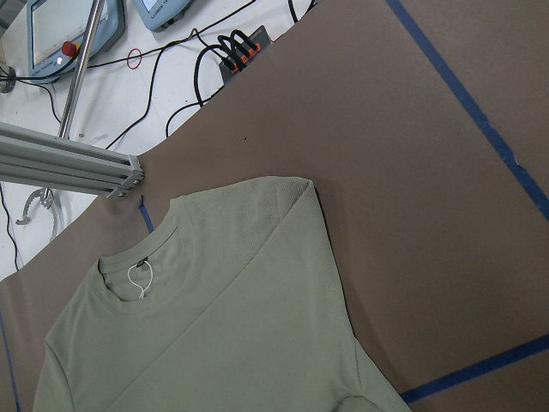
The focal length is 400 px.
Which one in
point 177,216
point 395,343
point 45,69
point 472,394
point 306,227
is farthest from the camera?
point 45,69

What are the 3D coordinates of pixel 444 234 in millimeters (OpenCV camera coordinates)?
(153, 27, 359)

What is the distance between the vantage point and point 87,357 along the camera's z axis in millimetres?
575

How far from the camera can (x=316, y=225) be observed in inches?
16.22

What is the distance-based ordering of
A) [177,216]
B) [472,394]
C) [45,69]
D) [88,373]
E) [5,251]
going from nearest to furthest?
[472,394], [177,216], [88,373], [45,69], [5,251]

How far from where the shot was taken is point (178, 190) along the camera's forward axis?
52.5cm

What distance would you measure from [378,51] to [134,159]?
13.43 inches

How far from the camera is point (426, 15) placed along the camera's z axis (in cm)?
38.8

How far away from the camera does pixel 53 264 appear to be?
25.39 inches

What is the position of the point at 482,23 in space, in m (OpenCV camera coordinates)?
(0.189, -0.166, 0.362)

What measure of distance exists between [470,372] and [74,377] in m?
0.54

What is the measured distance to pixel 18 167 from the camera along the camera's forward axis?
0.43 m

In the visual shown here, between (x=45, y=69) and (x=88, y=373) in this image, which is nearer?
(x=88, y=373)

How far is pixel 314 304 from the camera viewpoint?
40.6 centimetres

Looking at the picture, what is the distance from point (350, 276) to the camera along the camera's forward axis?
39.8 cm

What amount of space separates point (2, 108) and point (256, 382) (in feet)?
3.19

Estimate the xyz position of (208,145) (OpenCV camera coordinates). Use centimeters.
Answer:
(-8.7, -7.6, 50.8)

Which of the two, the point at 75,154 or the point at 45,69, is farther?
the point at 45,69

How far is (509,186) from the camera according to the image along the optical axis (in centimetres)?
33.7

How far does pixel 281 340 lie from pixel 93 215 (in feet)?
1.19

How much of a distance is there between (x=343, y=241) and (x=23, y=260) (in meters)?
0.78

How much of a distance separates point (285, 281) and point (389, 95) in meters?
0.22

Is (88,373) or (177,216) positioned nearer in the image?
(177,216)
